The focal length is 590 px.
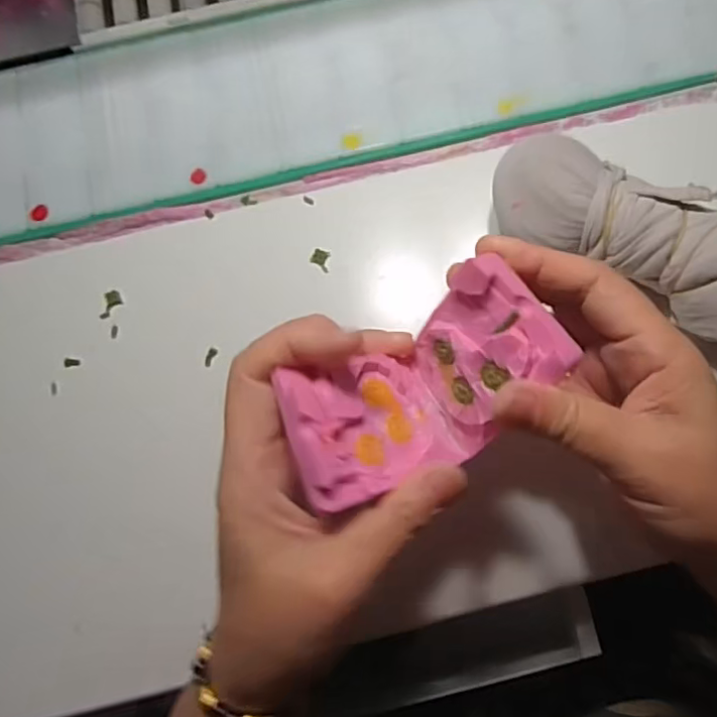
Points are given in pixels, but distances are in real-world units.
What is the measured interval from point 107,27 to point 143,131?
0.100 metres

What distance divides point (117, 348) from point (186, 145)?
0.422 ft

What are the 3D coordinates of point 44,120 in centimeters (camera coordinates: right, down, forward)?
(-18.9, -15.0, 39.7)

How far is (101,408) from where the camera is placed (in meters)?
0.376

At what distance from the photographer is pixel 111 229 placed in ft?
1.260

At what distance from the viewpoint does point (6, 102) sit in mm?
406

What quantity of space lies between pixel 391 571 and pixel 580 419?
0.514 feet

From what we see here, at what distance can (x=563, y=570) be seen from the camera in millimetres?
297

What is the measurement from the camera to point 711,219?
0.266m

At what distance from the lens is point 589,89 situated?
33.7 cm

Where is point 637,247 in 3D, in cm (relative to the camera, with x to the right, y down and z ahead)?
(14.3, -5.6, 27.6)

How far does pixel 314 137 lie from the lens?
36.8 centimetres

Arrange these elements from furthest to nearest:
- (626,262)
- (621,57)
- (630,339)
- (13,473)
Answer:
(13,473) > (621,57) > (626,262) > (630,339)

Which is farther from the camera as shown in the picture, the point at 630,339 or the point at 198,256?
the point at 198,256

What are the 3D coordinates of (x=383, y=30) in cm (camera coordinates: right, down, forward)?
(1.9, -20.7, 36.4)

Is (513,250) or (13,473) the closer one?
(513,250)

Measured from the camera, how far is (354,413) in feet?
0.714

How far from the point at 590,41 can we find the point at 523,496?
0.279 metres

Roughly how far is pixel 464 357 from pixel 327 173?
0.195m

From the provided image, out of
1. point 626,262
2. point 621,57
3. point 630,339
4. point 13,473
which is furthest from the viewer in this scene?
point 13,473

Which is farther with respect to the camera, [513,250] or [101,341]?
[101,341]

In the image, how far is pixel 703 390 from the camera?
192 millimetres

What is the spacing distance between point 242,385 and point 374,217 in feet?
0.602
